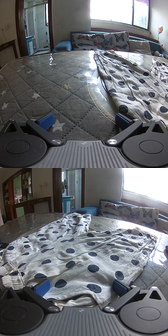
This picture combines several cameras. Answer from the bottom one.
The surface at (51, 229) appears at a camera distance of 14.0in.
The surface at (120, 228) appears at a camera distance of 14.8in.
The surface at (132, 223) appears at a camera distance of 18.3in.
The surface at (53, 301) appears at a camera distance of 4.3in.
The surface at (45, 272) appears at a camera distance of 6.2in.
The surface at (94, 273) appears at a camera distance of 6.5in.
